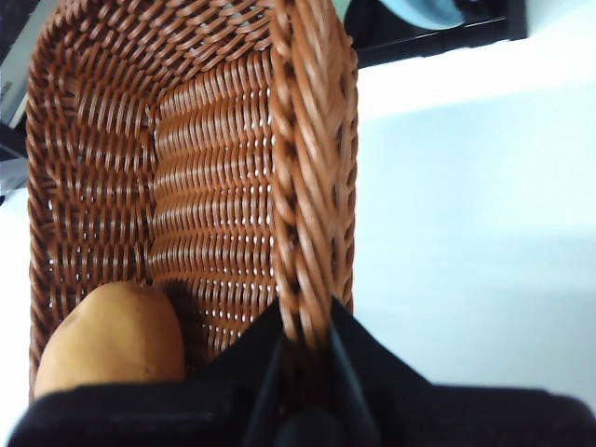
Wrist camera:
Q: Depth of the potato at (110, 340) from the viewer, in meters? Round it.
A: Close to 0.18 m.
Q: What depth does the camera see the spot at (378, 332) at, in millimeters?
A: About 345 mm from the camera.
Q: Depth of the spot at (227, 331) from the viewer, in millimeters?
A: The spot at (227, 331) sits about 199 mm away.
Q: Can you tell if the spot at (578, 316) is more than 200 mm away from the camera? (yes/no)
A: Yes.
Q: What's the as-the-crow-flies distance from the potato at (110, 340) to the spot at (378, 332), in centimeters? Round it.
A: I'd say 22 cm.
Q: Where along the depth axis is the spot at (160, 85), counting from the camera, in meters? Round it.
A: Estimated at 0.24 m.
